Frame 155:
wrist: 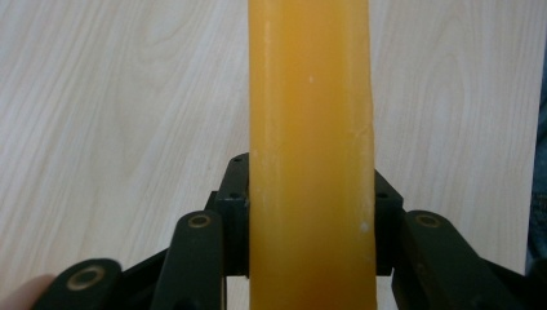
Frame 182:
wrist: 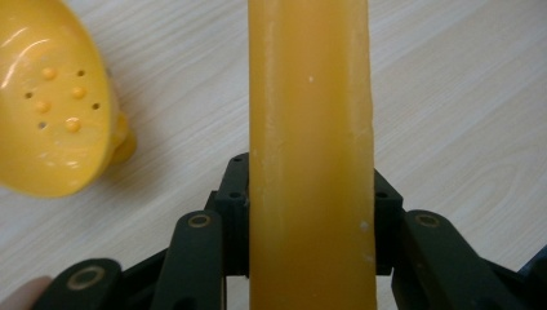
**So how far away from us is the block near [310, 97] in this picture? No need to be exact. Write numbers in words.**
seven centimetres

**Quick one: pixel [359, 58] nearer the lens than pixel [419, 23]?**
yes

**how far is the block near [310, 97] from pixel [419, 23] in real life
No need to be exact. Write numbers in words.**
twenty-three centimetres

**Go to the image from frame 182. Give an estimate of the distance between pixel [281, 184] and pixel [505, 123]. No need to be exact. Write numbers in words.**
twenty-six centimetres

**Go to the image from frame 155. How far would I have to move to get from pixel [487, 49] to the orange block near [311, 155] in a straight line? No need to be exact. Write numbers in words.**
twenty centimetres

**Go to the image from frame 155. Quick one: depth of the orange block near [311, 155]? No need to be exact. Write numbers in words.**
seven centimetres

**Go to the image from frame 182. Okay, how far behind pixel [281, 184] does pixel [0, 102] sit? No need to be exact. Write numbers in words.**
seven centimetres

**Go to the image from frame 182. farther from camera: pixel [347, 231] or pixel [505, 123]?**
pixel [505, 123]

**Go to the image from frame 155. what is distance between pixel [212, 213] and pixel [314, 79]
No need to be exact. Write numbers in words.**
four centimetres

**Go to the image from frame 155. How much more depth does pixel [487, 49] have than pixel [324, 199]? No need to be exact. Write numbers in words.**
twelve centimetres

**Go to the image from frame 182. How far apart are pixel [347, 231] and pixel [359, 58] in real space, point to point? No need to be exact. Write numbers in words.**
four centimetres

